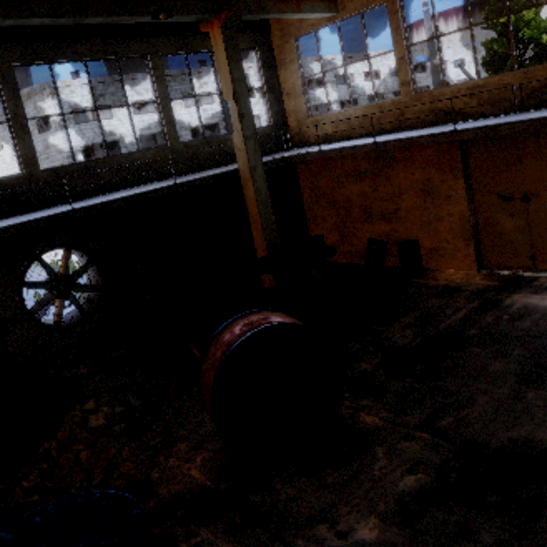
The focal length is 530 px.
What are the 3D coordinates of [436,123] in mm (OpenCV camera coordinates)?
(4355, -4060, 13891)

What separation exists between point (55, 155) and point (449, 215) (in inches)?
1205

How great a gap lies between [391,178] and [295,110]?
4.33m

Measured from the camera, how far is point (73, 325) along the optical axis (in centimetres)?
1374

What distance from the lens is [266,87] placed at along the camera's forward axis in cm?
1723

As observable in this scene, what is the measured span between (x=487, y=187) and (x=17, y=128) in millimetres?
11913

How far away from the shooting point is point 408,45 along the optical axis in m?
13.8

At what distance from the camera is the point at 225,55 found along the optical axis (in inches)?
492

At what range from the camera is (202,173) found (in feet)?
47.1

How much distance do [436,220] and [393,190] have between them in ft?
5.23

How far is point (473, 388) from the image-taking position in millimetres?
9142

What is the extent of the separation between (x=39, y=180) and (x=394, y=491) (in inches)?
416

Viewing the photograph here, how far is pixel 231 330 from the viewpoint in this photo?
8234mm

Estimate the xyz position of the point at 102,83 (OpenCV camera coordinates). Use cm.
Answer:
(-1212, -1354, 3617)

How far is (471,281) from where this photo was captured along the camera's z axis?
13.9 metres

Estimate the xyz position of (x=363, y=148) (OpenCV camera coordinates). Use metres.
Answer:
(2.23, -3.16, 12.98)

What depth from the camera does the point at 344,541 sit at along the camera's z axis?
6.61m

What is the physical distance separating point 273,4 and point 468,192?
717cm
